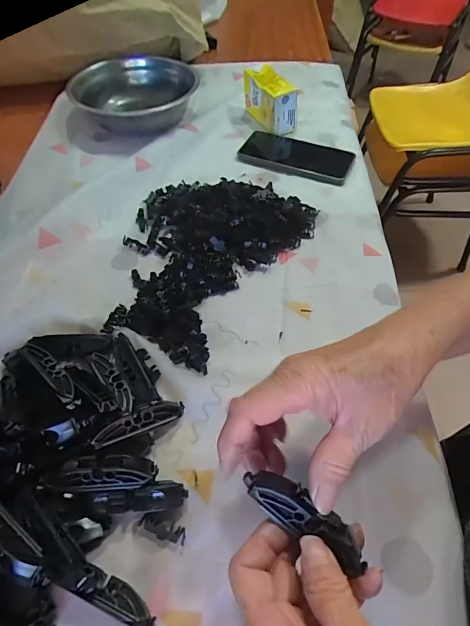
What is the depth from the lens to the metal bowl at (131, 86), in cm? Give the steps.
Edges: (66, 89), (197, 81)
Actual size across the line of sight ≈ 22.8 cm
Apparent size = √((197 − 66)² + (89 − 81)²) = 131 px
Focal length ≈ 380 px
Depth = focal length × actual size / apparent size = 380 × 22.8 / 131 = 66.1 cm
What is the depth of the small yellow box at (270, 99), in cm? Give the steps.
Edges: (269, 65), (269, 132)
Actual size across the line of sight ≈ 10.9 cm
Apparent size = 132 − 65 = 67 px
Depth = focal length × actual size / apparent size = 380 × 10.9 / 67 = 61.8 cm
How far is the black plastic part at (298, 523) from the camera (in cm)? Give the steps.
Edges: (246, 471), (367, 569)
Actual size across the line of sight ≈ 9.0 cm
Apparent size = √((367 − 246)² + (569 − 471)²) = 156 px
Depth = focal length × actual size / apparent size = 380 × 9.0 / 156 = 21.9 cm
